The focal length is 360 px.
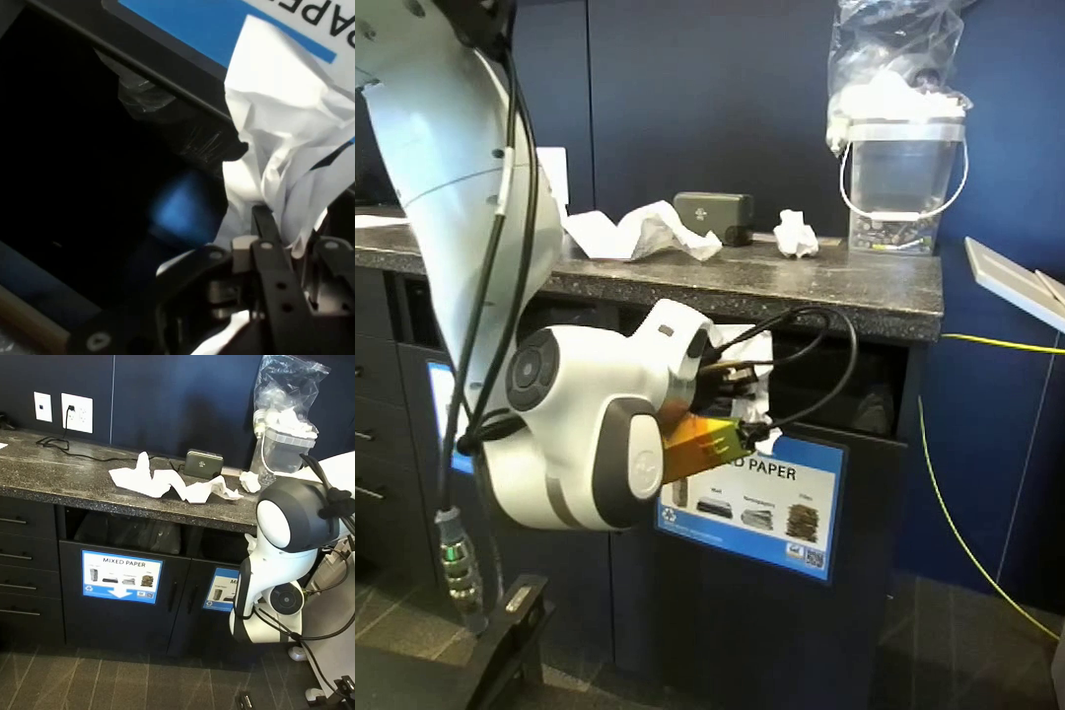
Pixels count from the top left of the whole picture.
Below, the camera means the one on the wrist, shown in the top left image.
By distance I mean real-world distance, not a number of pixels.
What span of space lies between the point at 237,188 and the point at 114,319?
0.089 metres

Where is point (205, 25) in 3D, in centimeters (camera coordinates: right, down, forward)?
(1.5, -8.3, 19.7)

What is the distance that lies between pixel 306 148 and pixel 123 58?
0.369 ft

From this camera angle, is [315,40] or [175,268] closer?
[175,268]

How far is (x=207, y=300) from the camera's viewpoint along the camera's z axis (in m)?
0.117

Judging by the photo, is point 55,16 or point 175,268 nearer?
point 175,268

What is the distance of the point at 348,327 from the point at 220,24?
16.4 centimetres

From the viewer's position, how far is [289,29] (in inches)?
7.55

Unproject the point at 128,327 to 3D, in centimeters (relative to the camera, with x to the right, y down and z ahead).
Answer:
(-1.2, 3.6, 8.9)

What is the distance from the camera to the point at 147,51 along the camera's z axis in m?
0.198

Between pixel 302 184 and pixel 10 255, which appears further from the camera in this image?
pixel 10 255

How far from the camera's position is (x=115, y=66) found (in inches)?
12.07

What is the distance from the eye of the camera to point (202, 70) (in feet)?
0.633

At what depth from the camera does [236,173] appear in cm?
16.3

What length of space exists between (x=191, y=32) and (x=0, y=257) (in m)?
0.165

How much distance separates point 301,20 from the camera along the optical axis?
0.192 m

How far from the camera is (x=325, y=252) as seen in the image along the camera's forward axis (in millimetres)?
118

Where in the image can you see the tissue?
[285,103]
